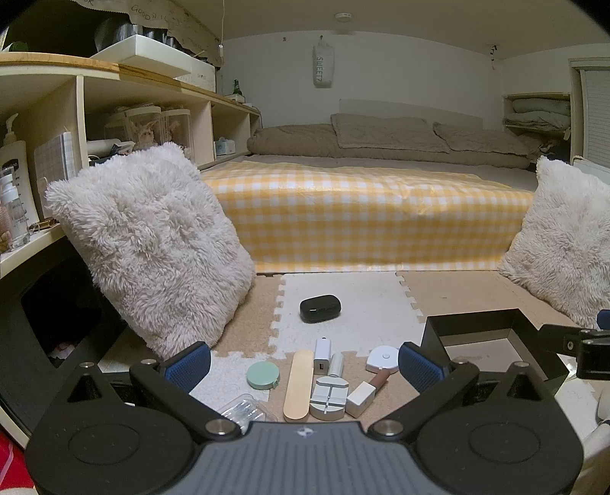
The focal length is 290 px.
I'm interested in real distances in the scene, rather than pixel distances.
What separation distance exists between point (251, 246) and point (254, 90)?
5.323 ft

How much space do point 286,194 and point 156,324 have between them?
38.5cm

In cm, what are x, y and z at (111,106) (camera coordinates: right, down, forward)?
(-52.8, -47.0, 54.0)

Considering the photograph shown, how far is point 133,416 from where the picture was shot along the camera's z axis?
5.7cm

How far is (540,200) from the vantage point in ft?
1.755

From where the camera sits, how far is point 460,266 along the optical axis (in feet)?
2.279

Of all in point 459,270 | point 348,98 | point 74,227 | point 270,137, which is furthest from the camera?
point 348,98

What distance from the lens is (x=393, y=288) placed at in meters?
0.631

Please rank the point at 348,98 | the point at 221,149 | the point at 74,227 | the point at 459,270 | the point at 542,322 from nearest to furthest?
1. the point at 74,227
2. the point at 542,322
3. the point at 459,270
4. the point at 221,149
5. the point at 348,98

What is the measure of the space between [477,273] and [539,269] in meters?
0.185

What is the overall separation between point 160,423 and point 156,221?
1.335ft

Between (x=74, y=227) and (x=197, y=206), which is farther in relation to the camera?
(x=197, y=206)

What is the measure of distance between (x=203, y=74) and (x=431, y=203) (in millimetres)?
883

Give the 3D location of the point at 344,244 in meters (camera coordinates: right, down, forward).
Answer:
(0.098, -0.079, 0.678)

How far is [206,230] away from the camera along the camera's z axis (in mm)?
499

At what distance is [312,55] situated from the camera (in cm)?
155.4

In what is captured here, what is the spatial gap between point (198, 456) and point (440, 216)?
682mm

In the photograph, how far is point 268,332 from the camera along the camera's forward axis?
0.517 m

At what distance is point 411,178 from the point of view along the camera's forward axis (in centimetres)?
68.6

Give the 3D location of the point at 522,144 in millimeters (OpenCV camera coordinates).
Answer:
(1692, -1022, 1523)

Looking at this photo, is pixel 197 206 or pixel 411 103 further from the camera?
pixel 411 103

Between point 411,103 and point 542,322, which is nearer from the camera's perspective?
point 542,322

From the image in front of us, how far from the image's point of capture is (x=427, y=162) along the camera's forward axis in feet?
5.094
